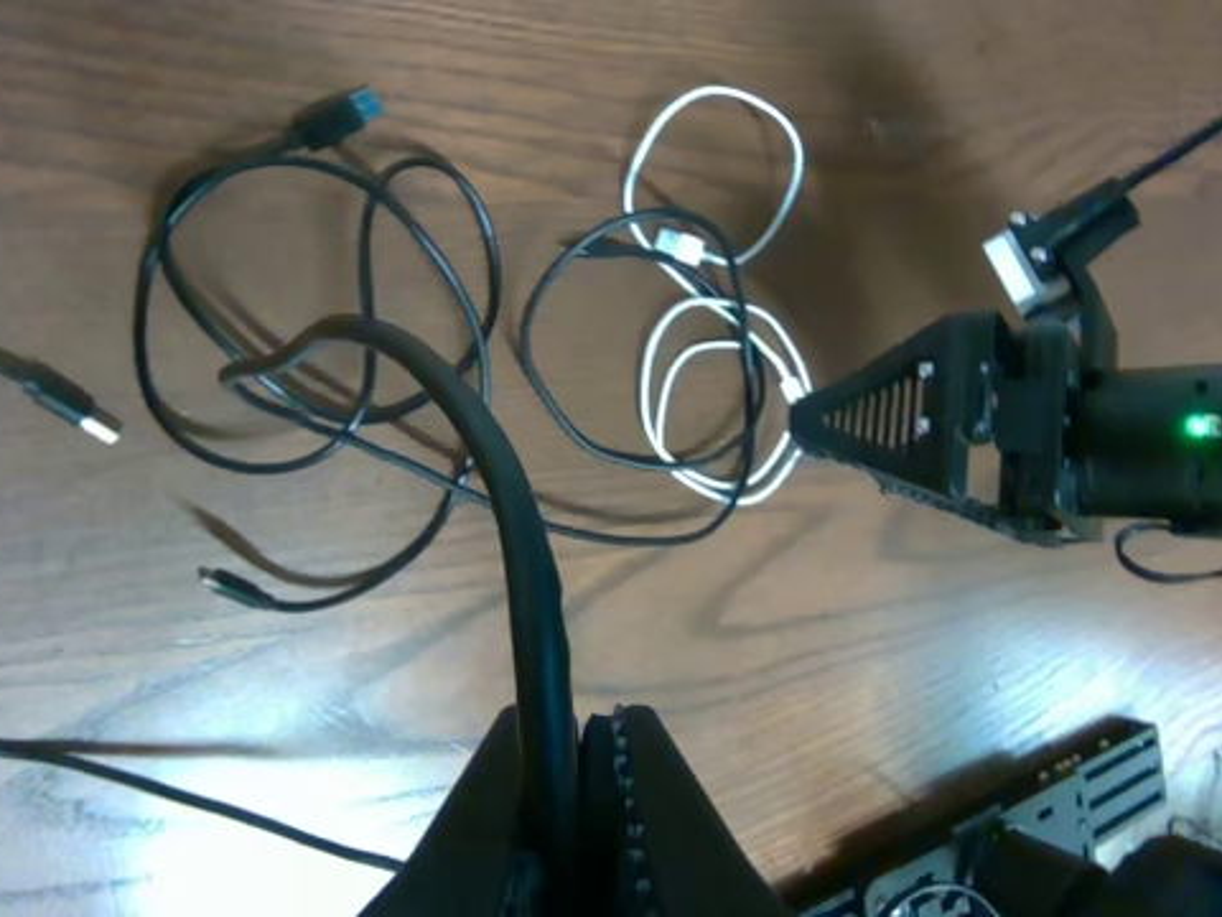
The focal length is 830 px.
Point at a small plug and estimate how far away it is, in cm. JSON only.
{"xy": [332, 118], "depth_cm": 35.6}
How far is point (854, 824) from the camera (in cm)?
48.5
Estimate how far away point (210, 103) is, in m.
0.34
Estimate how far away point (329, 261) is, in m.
0.36
